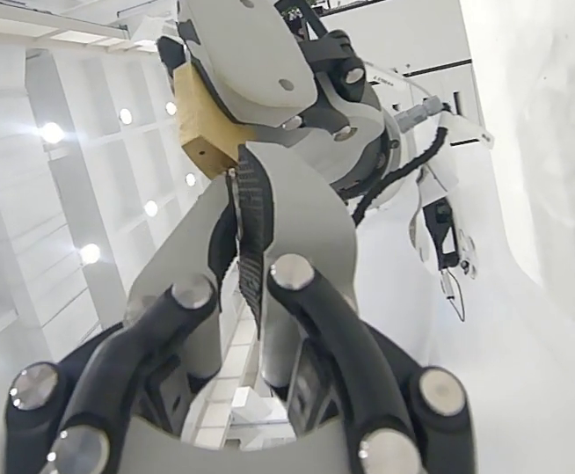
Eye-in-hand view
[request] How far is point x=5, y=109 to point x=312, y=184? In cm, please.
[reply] 470 cm
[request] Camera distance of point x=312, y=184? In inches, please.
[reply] 5 in
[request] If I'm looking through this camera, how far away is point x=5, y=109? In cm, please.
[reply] 369 cm
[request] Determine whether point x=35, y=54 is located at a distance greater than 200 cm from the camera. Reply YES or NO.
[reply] YES
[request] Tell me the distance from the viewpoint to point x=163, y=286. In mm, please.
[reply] 98 mm
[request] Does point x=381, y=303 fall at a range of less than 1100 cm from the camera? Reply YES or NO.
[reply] YES
